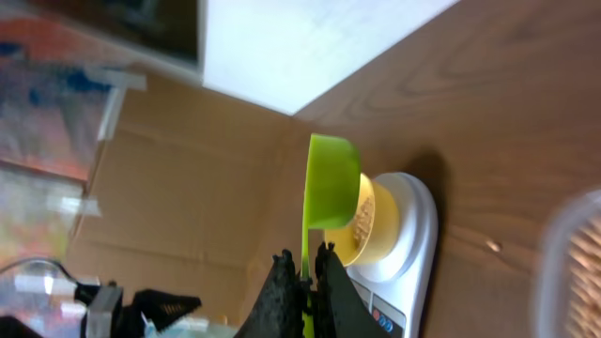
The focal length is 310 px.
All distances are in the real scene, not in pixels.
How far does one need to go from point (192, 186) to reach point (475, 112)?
3.113ft

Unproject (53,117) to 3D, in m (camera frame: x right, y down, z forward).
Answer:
(-0.792, -0.161, 0.980)

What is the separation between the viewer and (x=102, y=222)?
1.003m

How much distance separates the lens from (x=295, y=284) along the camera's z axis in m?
0.078

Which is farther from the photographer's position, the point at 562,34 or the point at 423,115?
the point at 423,115

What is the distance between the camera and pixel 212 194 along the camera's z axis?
110.9 centimetres

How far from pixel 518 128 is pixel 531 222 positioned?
0.308ft

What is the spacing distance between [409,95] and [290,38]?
12.04 inches

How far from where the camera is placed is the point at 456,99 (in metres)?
0.382

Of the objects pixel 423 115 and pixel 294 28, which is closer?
pixel 423 115

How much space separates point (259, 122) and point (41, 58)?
28.93 inches

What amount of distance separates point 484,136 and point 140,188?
103.2 cm

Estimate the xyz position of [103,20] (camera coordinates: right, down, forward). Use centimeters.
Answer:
(-66.8, -50.7, 103.9)

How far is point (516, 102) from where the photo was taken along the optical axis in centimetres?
30.3

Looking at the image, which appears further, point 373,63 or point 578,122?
point 373,63

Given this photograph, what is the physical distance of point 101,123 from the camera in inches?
39.99

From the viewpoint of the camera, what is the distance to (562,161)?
24.9 cm

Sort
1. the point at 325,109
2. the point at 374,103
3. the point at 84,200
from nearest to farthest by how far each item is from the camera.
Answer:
the point at 374,103 → the point at 325,109 → the point at 84,200

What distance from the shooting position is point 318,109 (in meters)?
0.897

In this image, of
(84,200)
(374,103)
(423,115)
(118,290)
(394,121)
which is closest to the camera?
(118,290)

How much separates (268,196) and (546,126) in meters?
0.973

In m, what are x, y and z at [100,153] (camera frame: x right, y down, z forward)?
(-0.657, -0.046, 1.011)

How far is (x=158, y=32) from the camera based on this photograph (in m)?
1.076
